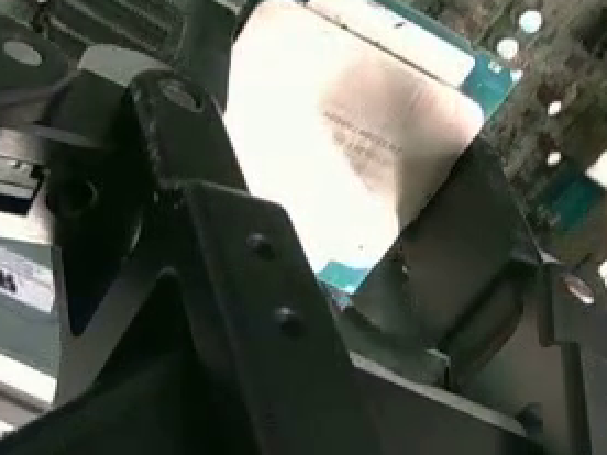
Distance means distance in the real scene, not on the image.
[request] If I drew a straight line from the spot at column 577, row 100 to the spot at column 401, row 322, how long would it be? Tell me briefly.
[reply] Around 4.3 inches, point to point.
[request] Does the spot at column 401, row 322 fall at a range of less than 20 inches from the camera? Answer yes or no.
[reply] yes
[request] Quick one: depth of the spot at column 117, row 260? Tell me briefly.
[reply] 4.1 inches.
